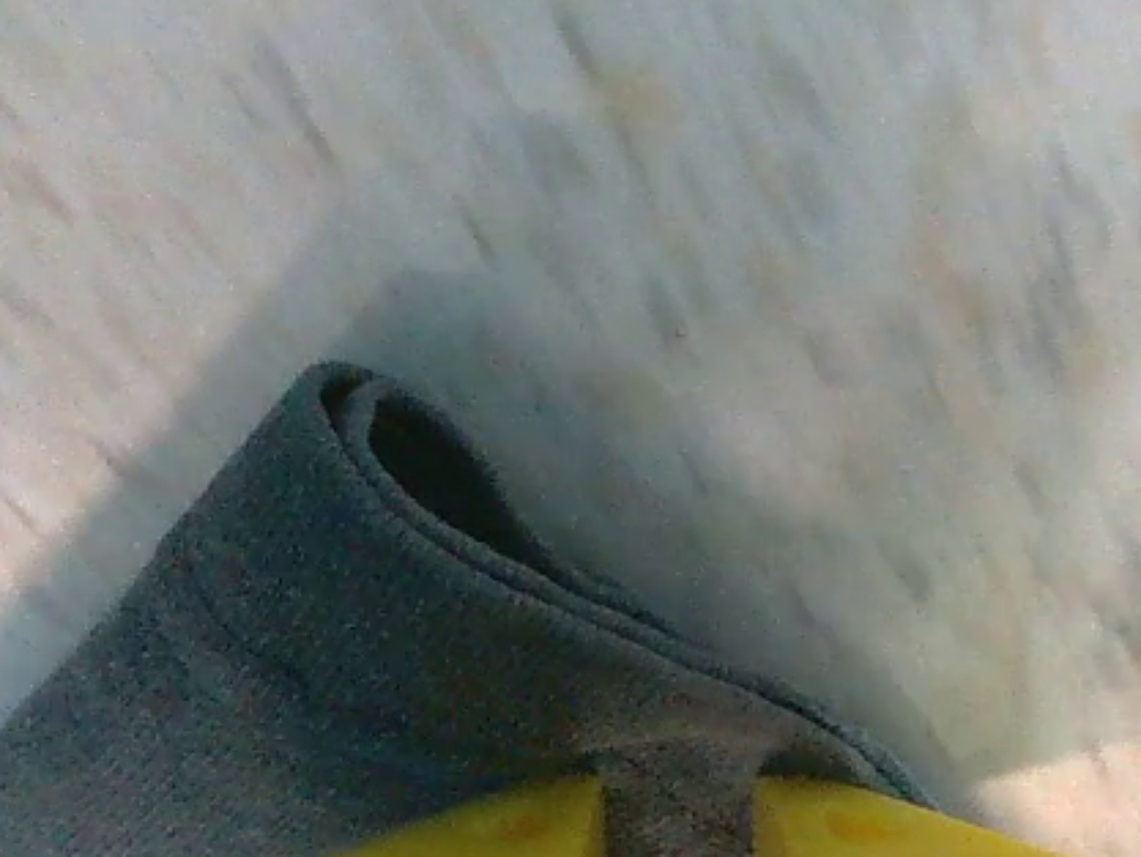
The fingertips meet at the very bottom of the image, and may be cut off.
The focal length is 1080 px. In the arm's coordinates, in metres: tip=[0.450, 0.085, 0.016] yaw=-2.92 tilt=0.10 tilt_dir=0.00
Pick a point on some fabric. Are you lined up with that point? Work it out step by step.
Fabric: at (346, 650)
Going straight down, the gripper lands at: (685, 819)
Error right in the picture ≈ -0.025 m
Error up in the picture ≈ 0.022 m
Picture right, in the arm's axes = (cos(yaw), sin(yaw)) = (cos(-2.92), sin(-2.92)) = (-0.976, -0.220)
Picture up, in the arm's axes = (-sin(yaw), cos(yaw)) = (0.220, -0.976)
Move = error right × picture right + error up × picture up = -0.025 × (-0.976, -0.220) + 0.022 × (0.220, -0.976) = (0.029, -0.016) m
Goal = tip + move = (0.450, 0.085) + (0.029, -0.016) = (0.479, 0.069) m
Distance to move = √(0.029² + (-0.016)²) = 0.033 m
Lined up (within 0.02 m)? 0.033 ≥ 0.02, so no
